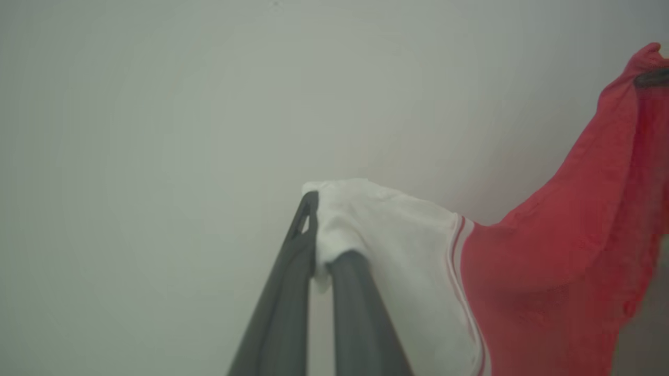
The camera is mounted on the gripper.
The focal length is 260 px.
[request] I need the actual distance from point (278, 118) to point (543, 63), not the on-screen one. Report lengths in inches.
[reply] 16.1
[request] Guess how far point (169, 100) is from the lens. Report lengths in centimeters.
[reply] 30.6
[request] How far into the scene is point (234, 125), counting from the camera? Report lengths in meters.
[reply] 0.326
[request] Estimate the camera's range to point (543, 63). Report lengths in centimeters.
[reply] 38.0
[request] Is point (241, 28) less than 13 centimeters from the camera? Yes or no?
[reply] No.
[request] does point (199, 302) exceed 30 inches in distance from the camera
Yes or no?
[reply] No.
